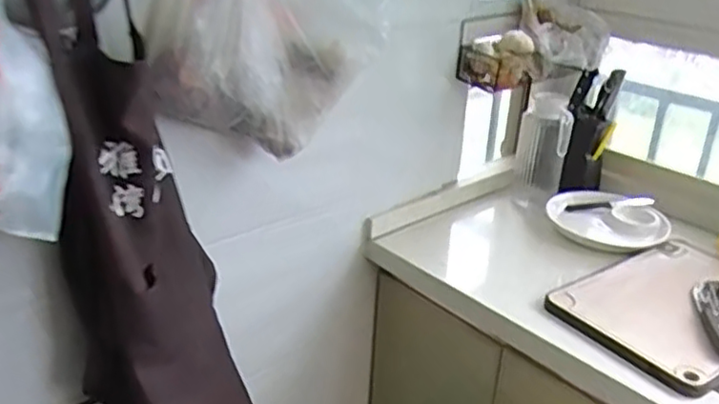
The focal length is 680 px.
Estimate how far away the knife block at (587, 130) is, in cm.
145.2
